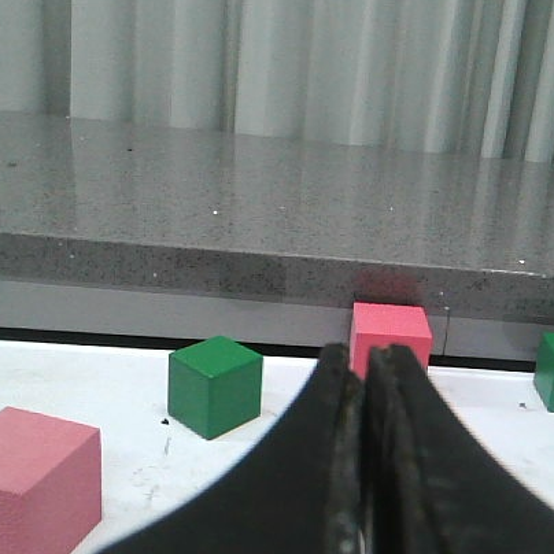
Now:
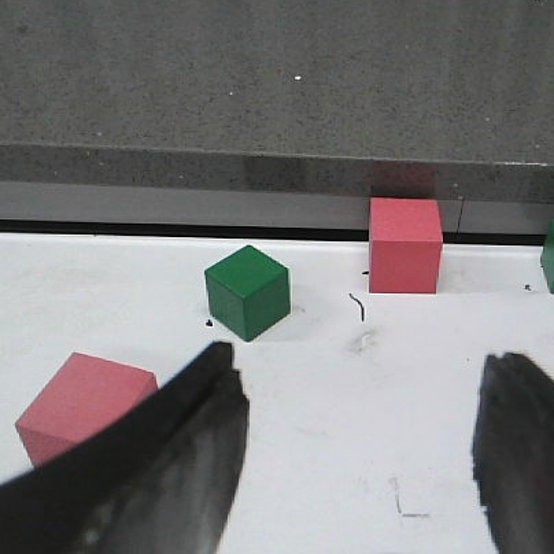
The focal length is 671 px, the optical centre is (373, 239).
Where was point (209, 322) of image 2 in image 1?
[165, 421]
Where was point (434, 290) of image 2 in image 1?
hidden
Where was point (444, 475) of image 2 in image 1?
out of view
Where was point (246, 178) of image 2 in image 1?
[223, 279]
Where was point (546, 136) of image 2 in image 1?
[529, 256]
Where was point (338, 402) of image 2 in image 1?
hidden
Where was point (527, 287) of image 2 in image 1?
[522, 405]
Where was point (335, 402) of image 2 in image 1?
hidden
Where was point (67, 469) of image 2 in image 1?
on the gripper
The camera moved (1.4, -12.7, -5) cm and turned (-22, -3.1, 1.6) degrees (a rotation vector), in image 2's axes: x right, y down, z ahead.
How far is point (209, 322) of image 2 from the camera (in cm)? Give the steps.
Same point in image 1: (165, 421)
Lens distortion: small
Corrected for the turn = (165, 421) rotated by (22, 3.1, -1.6) degrees = (211, 163)
Shift in y = 163 - 322 = -159 px
Pixels from centre = 163 - 239 = -76 px
Depth = (focal length · move down - pixels from centre · move ahead) / shift = (671 · (-12.7) - (-76) · (-5)) / (-159) = (-8521.7 - 380) / (-159) = -8901.7 / (-159) = 56.0 cm
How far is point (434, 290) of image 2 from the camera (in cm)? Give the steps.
Same point in image 1: hidden, so can't triangulate
Estimated depth ≈ 58.9 cm
